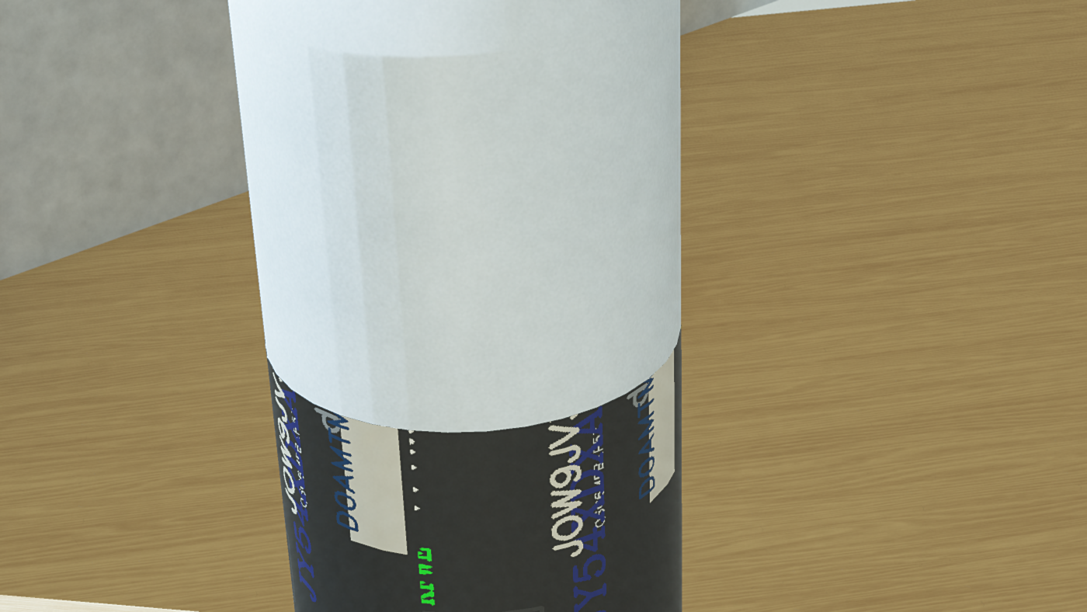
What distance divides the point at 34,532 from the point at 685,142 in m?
1.809

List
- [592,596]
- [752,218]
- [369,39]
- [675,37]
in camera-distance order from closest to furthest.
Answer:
[369,39] < [675,37] < [592,596] < [752,218]

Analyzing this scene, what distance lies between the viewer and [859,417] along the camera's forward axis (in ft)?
11.253

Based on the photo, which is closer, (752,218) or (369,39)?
(369,39)

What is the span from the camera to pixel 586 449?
16.15 inches

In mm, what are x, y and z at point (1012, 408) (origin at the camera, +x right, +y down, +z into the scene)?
(779, 171, 3438)

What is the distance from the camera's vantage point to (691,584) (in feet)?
9.939

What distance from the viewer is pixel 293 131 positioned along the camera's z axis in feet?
1.259

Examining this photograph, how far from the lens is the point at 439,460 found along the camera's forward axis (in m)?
0.404

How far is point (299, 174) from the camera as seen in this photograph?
15.26 inches

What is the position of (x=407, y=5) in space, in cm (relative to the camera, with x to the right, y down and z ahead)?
(-2.4, -5.3, 36.5)

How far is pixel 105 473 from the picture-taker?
335.4 centimetres

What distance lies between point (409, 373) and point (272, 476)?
9.753 ft

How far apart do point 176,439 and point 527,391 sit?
3109 mm

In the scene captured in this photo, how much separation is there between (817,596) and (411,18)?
270.2 centimetres

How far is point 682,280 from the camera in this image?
3.888 meters

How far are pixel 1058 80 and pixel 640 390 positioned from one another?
14.678ft

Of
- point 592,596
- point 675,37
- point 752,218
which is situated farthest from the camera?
point 752,218

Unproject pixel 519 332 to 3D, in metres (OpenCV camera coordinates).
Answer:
(-0.005, 0.005, 0.392)

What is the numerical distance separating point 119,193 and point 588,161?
3822 mm

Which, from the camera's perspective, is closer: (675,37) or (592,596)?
(675,37)

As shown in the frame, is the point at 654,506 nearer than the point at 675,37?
No

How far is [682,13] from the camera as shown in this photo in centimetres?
502.1
